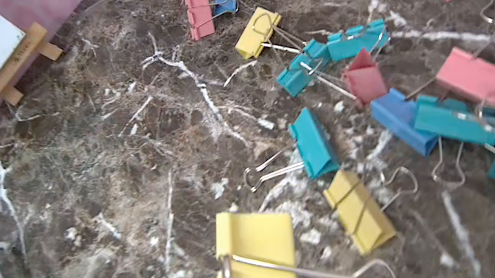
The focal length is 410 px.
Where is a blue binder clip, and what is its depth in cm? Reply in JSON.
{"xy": [316, 150], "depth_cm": 33.3}
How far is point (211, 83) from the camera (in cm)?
43.7
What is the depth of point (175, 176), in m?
0.399
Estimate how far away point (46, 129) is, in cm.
53.4
